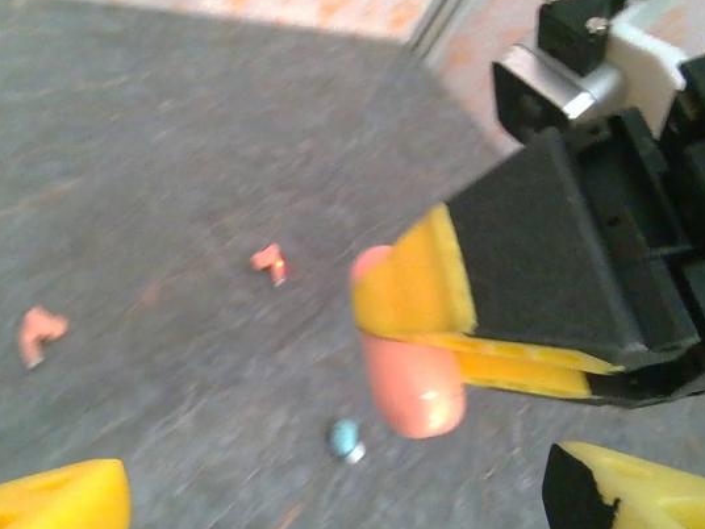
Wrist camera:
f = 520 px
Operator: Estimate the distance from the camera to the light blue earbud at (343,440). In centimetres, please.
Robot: 34 centimetres
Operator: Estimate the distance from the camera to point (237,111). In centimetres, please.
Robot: 51 centimetres
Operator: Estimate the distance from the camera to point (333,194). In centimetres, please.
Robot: 50 centimetres
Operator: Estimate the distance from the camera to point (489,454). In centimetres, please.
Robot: 40 centimetres
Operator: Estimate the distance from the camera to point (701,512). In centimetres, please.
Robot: 7 centimetres
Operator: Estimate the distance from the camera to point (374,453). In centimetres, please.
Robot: 35 centimetres
